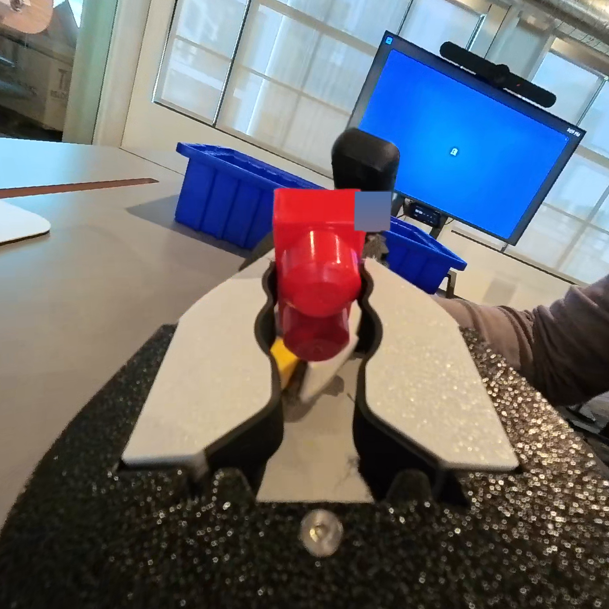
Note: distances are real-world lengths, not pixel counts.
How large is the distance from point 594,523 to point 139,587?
2.60 inches

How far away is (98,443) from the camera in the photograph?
0.07 m

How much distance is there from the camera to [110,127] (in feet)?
12.19

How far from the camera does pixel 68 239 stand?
32.4 centimetres

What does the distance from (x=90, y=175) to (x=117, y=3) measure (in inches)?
162.67

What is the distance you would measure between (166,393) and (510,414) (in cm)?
7.1

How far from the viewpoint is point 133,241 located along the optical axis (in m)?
0.38

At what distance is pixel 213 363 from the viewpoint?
8.4 cm

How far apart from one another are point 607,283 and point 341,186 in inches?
12.03

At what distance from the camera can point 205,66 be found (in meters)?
3.73

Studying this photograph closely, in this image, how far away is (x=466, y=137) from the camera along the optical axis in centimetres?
259.4

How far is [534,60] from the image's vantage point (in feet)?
10.72

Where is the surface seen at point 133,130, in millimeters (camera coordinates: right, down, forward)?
(-1901, -1974, 3909)

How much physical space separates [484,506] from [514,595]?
13 mm

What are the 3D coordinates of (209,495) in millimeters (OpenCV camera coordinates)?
(-17, 35, 68)

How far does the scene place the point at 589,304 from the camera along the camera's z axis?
1.139 feet

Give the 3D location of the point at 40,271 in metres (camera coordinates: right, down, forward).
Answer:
(-0.194, -0.026, 0.267)
